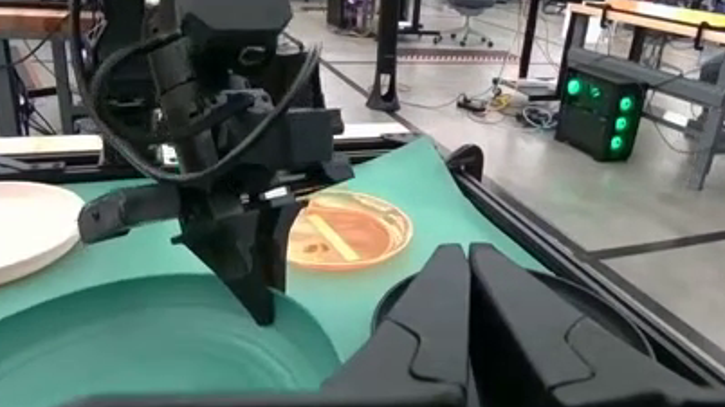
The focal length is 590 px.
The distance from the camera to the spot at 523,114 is 150 inches.
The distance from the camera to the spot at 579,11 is 135 inches.
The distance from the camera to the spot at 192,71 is 14 inches.
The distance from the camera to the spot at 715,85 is 109 inches.
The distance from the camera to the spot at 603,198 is 109 inches.
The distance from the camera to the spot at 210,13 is 11 inches.
